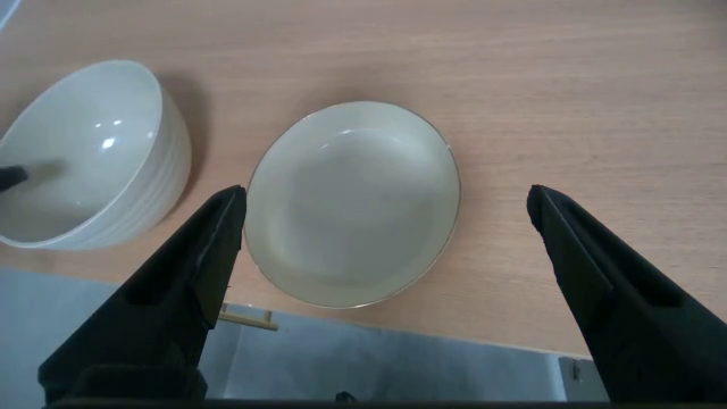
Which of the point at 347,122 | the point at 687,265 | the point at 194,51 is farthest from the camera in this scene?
the point at 194,51

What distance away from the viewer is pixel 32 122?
11.46 inches

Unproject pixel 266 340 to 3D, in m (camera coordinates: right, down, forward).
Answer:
(-0.269, 0.383, 1.040)

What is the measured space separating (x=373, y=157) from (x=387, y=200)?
0.118ft

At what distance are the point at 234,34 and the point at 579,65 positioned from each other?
318mm

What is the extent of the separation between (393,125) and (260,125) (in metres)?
0.125

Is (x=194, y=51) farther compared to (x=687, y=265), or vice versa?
(x=194, y=51)

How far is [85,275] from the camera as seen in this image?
318 mm

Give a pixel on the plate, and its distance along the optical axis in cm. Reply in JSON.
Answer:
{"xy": [353, 227], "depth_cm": 26.2}

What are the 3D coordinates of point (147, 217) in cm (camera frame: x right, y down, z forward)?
(-15.5, 1.0, 26.6)

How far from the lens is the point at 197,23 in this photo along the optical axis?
1.323 ft

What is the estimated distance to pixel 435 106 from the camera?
28.4 centimetres

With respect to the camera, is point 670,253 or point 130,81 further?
point 130,81

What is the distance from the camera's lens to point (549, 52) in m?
0.275

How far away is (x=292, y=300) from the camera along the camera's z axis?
0.252 metres

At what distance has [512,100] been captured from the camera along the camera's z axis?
26.9cm

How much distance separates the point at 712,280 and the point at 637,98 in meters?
0.121

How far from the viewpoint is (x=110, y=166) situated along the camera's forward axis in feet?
1.063
